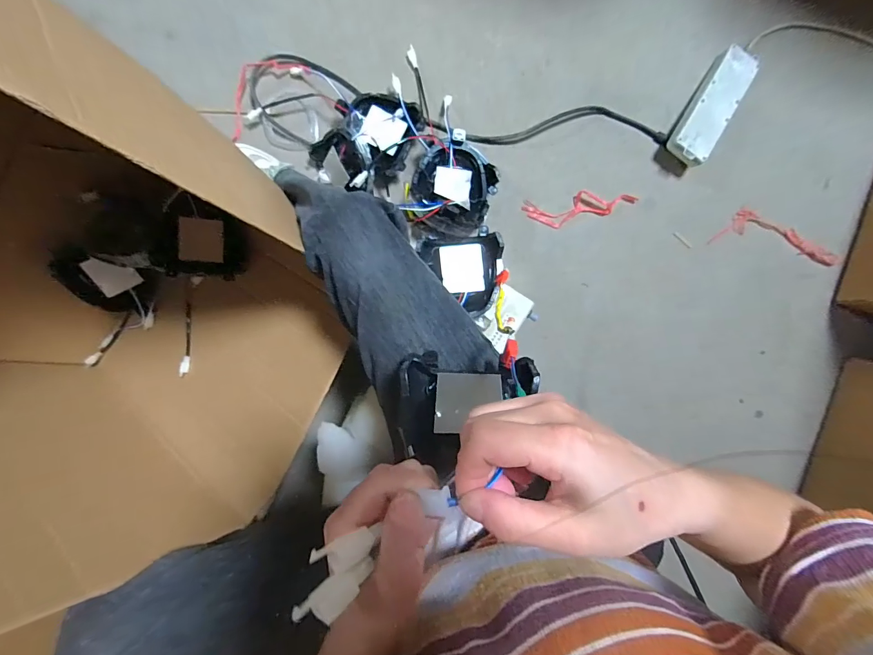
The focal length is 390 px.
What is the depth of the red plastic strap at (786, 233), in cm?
81.2
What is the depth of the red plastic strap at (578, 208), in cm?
78.6
